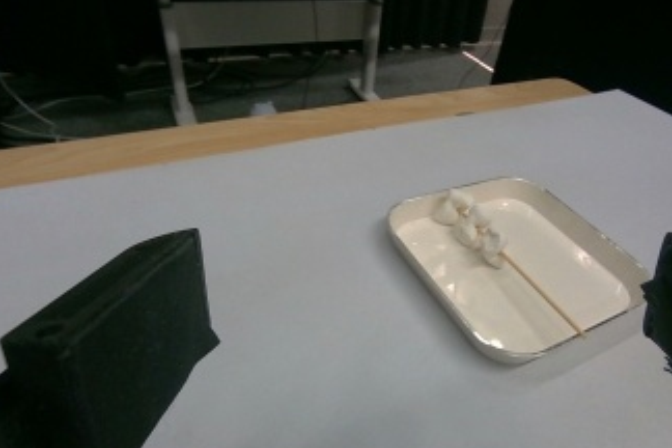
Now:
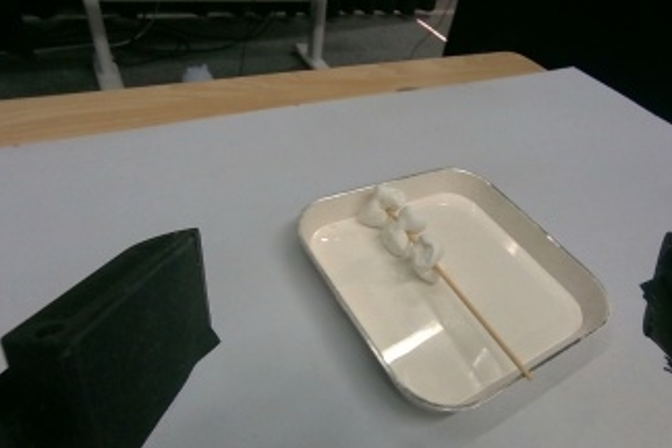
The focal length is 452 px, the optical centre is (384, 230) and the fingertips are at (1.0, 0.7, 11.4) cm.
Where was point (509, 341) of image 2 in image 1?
[568, 311]
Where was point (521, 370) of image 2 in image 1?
[577, 331]
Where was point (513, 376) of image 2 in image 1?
[571, 334]
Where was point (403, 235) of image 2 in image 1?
[473, 229]
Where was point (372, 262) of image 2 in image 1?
[448, 252]
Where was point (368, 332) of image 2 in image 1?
[451, 300]
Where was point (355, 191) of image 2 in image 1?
[430, 196]
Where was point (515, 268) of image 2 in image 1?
[570, 257]
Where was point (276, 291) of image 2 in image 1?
[373, 272]
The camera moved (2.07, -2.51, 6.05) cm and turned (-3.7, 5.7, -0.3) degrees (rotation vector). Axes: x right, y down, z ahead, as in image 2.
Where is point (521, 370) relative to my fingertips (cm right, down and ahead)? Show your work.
Match in image 1: (577, 331)
Lens distortion: small
With the camera's turn undone = (577, 331) rotated by (3.7, -5.7, 0.3) degrees = (523, 299)
Shift in y = 299 - 370 = -71 px
Pixels from centre = 299 - 230 = 69 px
Depth = (focal length × move down - pixels from centre × move ahead) / shift = (452 × (-2.51) - 69 × 6.05) / (-71) = (-1134.52 - 417.45) / (-71) = -1551.97 / (-71) = 21.9 cm
Right of the camera = (x - centre x) × depth / focal length = (521 - 384) × 21.9 / 452 = 6.6 cm
Down from the camera = (y - centre y) × depth / focal length = (370 - 230) × 21.9 / 452 = 6.8 cm
From the fingertips = (right, down, depth) - fingertips = (6.6, 6.8, 21.9) - (1.0, 0.7, 11.4) = (5.6, 6.1, 10.5) cm
Between the fingers? no
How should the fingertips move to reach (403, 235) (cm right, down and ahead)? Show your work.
Match in image 1: (473, 229)
Lens distortion: small
With the camera's turn undone = (473, 229) rotated by (3.7, -5.7, 0.3) degrees = (427, 200)
Shift in y = 200 - 235 = -35 px
Pixels from centre = 200 - 230 = -30 px
Depth = (focal length × move down - pixels from centre × move ahead) / shift = (452 × (-2.51) - (-30) × 6.05) / (-35) = (-1134.52 - (-181.5)) / (-35) = -953.02 / (-35) = 27.2 cm
Right of the camera = (x - centre x) × depth / focal length = (403 - 384) × 27.2 / 452 = 1.1 cm
Down from the camera = (y - centre y) × depth / focal length = (235 - 230) × 27.2 / 452 = 0.3 cm
From the fingertips = (right, down, depth) - fingertips = (1.1, 0.3, 27.2) - (1.0, 0.7, 11.4) = (0.1, -0.4, 15.8) cm
Between the fingers? no
